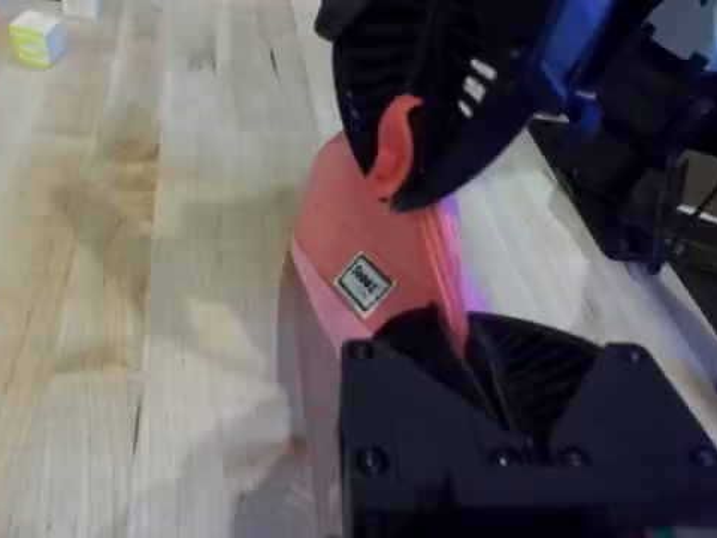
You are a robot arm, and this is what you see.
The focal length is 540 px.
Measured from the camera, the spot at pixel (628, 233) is 49.3 cm away.
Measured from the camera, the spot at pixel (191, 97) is 46.3 cm away.
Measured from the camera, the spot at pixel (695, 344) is 43.6 cm away.
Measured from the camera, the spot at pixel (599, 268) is 46.2 cm away.
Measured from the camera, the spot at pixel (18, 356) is 28.5 cm away.
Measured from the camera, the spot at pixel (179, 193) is 39.0 cm away.
